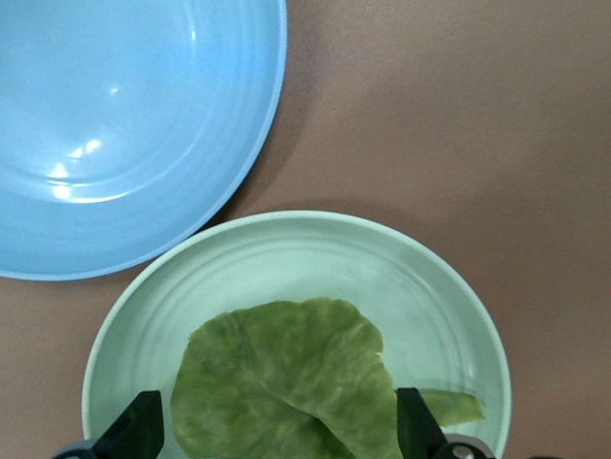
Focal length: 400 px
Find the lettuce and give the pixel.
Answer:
(x=284, y=397)
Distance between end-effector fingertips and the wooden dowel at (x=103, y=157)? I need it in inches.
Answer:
I don't see a wooden dowel.
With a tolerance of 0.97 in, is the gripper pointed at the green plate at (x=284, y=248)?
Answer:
No
